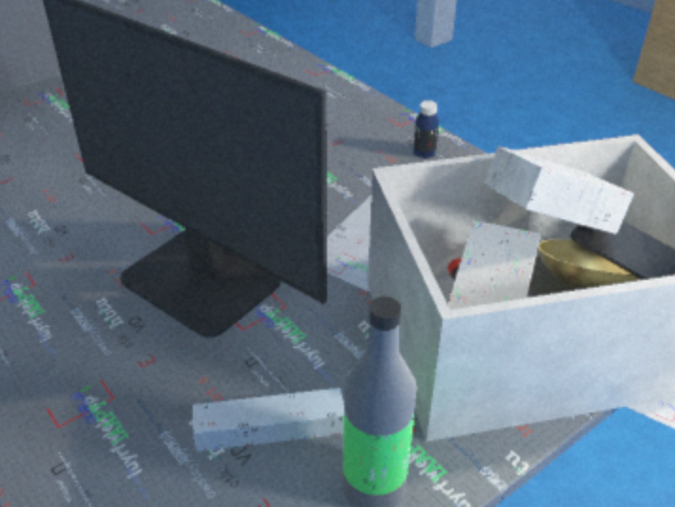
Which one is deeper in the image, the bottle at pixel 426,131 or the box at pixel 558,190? the bottle
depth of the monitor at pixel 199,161 101.5cm
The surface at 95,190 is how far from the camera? 138.6cm
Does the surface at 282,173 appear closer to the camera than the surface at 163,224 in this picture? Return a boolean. true
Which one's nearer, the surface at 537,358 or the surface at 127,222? the surface at 537,358
